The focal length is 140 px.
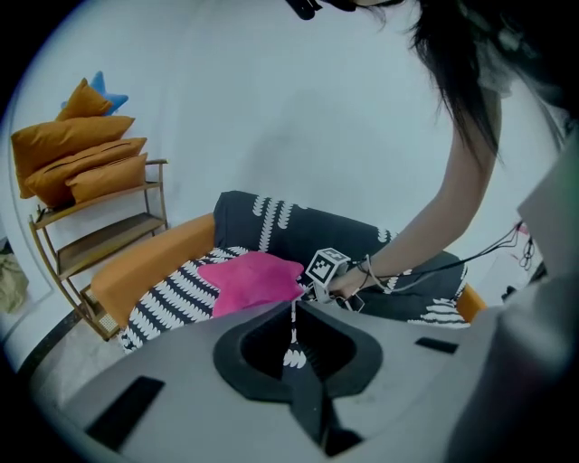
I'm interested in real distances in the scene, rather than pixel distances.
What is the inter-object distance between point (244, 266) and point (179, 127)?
97.7 cm

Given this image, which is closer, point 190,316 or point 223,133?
point 190,316

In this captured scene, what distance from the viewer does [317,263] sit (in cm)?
31.4

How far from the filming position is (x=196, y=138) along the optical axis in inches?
24.04

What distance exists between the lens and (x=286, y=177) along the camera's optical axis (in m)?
0.615

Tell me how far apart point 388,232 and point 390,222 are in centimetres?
5.5

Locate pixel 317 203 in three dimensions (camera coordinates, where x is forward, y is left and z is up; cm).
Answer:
(63.1, -12.9, 13.2)

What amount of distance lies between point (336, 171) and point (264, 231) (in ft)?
1.404

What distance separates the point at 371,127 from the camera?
0.457 meters

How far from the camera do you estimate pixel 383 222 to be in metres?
0.597

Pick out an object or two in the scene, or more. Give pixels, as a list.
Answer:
- wooden shelf (99, 234)

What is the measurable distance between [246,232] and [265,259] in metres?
0.259

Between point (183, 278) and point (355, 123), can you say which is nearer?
point (183, 278)

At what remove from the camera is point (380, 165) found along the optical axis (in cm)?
51.1

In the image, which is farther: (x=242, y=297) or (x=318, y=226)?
(x=318, y=226)

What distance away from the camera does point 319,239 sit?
0.606 metres

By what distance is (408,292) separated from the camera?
565 mm

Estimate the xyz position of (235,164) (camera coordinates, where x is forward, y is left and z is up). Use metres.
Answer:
(0.633, 0.284, 0.349)
